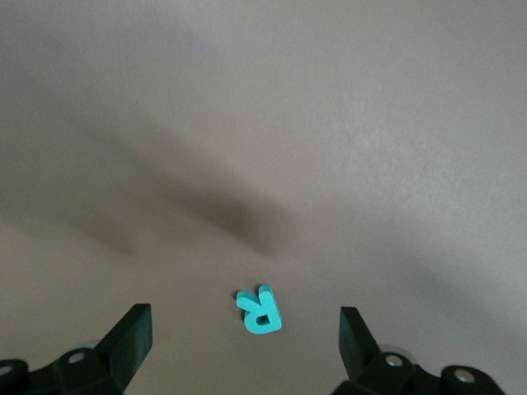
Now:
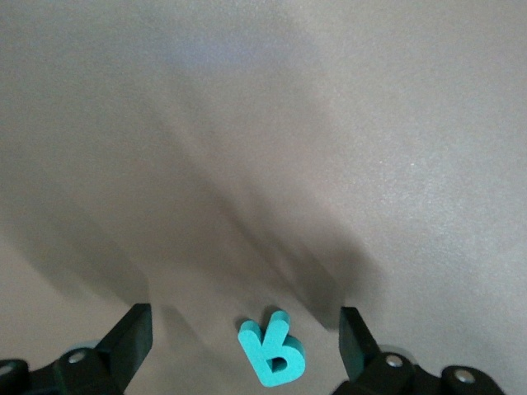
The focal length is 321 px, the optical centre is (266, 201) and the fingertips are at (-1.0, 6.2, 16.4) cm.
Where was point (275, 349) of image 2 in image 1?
[260, 310]
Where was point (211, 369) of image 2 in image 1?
[209, 326]
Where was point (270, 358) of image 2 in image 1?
[256, 316]
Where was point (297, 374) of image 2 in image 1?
[277, 327]
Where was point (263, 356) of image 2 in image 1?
[251, 314]
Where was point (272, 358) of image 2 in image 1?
[259, 316]
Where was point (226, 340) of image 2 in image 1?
[221, 306]
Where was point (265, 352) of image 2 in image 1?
[252, 312]
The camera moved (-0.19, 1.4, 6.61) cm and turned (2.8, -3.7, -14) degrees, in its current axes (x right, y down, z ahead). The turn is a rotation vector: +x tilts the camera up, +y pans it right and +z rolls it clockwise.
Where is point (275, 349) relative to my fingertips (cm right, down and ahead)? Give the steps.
Match in image 1: (260, 310)
Lens distortion: small
Without the rotation = (260, 310) rotated by (-2.8, 3.7, 14) degrees = (252, 325)
Shift in y = 325 − 349 = -24 px
Pixels from centre = 325 − 201 = 124 px
Depth = (focal length × move down − pixels from centre × move ahead) ÷ shift = (321 × 1.4 − 124 × 6.61) ÷ (-24) = (449.4 − 819.64) ÷ (-24) = -370.24 ÷ (-24) = 15.4 cm
Right of the camera = (x − centre x) × depth ÷ focal length = (275 − 266) × 15.4 ÷ 321 = 0.4 cm
Down from the camera = (y − centre y) × depth ÷ focal length = (349 − 201) × 15.4 ÷ 321 = 7.1 cm
From the fingertips = (right, down, depth) − fingertips = (0.4, 7.1, 15.4) − (-1.0, 6.2, 16.4) = (1.4, 0.9, -1.0) cm
Between the fingers? yes
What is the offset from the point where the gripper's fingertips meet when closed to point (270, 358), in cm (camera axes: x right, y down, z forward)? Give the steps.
Match in image 1: (256, 316)
Lens distortion: small
Without the rotation = (256, 316) rotated by (-2.8, 3.7, 14) degrees = (247, 330)
Shift in y = 330 − 358 = -28 px
Pixels from centre = 330 − 201 = 129 px
Depth = (focal length × move down − pixels from centre × move ahead) ÷ shift = (321 × 1.4 − 129 × 6.61) ÷ (-28) = (449.4 − 852.69) ÷ (-28) = -403.29 ÷ (-28) = 14.4 cm
Right of the camera = (x − centre x) × depth ÷ focal length = (270 − 266) × 14.4 ÷ 321 = 0.2 cm
Down from the camera = (y − centre y) × depth ÷ focal length = (358 − 201) × 14.4 ÷ 321 = 7.0 cm
From the fingertips = (right, down, depth) − fingertips = (0.2, 7.0, 14.4) − (-1.0, 6.2, 16.4) = (1.2, 0.8, -2.0) cm
Between the fingers? yes
